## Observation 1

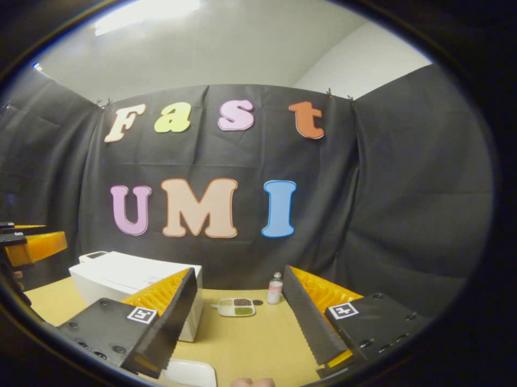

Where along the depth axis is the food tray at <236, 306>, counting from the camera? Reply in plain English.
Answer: Its depth is about 63.8 centimetres.
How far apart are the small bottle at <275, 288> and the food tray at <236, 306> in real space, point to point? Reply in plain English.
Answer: It comes to 20.8 centimetres.
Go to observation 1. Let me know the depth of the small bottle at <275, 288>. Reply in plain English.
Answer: 70.0 centimetres.
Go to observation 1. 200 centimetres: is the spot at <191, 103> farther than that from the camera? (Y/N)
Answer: N
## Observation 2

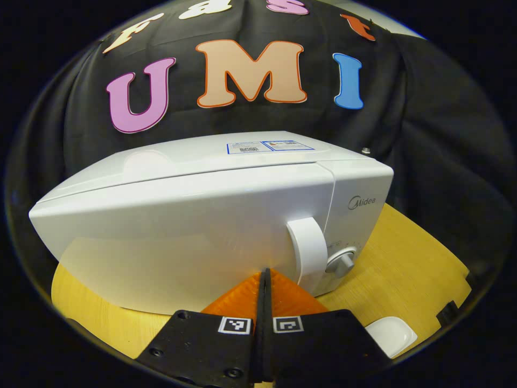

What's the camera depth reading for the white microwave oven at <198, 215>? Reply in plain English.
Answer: 9.5 centimetres, roughly.
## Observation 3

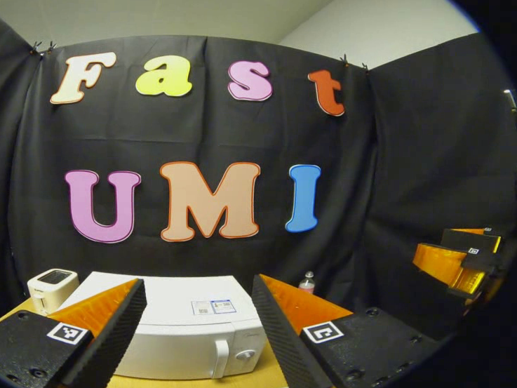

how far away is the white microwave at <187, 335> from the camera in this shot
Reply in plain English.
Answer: It's 29.4 centimetres away.
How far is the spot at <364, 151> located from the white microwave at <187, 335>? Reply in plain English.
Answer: roughly 103.3 centimetres
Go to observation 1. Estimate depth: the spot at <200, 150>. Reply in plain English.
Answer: The depth is 89.0 centimetres.
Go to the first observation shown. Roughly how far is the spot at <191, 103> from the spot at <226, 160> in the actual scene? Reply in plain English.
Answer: Best guess: 53.7 centimetres.
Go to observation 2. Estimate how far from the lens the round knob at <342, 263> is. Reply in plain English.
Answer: 14.7 centimetres.
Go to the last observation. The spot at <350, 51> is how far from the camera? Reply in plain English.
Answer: I'd estimate 126.4 centimetres.
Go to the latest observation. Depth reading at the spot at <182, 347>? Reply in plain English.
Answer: 29.0 centimetres.
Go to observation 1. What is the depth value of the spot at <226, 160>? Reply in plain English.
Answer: I'd estimate 89.9 centimetres.
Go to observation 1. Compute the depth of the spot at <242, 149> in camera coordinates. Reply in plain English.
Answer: 91.7 centimetres.
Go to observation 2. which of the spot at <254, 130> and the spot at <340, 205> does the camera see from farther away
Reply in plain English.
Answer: The spot at <254, 130> is further.
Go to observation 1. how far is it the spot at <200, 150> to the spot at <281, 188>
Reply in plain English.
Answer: About 50.0 centimetres apart.
